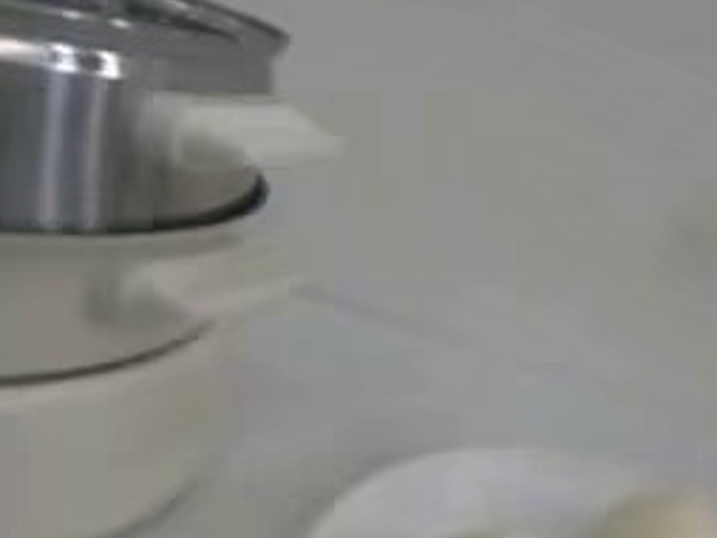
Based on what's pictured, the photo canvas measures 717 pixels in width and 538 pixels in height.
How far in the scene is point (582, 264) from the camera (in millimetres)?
677

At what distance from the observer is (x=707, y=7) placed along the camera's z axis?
62.2 centimetres

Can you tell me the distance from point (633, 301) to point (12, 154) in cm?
46.7

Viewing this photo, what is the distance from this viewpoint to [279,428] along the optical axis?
573 mm

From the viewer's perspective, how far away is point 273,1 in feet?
2.473

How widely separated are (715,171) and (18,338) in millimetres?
473

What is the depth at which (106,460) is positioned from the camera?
1.234 ft

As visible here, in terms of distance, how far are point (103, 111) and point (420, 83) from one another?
0.414m

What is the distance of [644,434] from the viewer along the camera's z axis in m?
0.675

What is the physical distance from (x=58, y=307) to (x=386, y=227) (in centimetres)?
41.1

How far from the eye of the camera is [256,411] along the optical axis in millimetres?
584

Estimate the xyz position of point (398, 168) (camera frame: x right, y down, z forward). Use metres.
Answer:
(0.033, -0.075, 0.722)

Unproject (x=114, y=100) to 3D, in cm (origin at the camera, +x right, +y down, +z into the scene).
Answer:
(-7.7, -5.4, 33.0)

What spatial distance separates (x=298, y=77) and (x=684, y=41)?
29.1 cm

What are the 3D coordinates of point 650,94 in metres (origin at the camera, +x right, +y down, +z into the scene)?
(0.205, -0.122, 0.645)

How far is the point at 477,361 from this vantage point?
72.0 centimetres

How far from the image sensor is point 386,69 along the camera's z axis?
0.723 m
